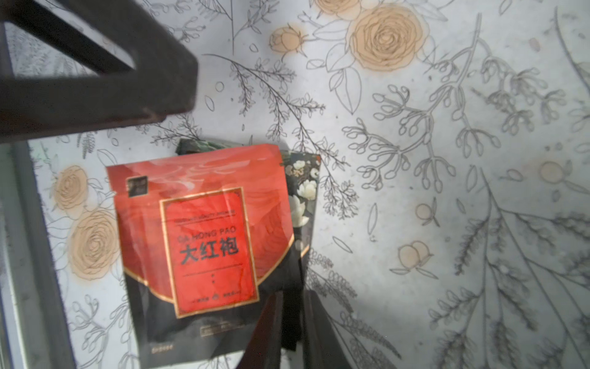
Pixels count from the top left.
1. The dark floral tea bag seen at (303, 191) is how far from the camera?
10.8 centimeters
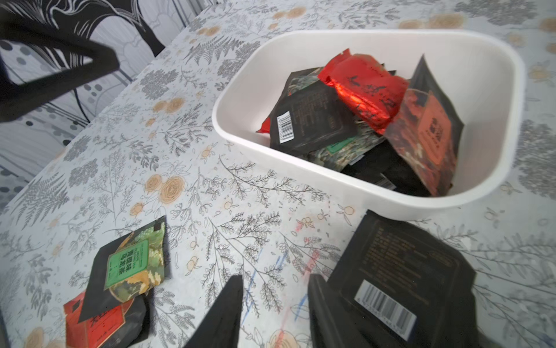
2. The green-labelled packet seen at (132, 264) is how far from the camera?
21.5 centimeters
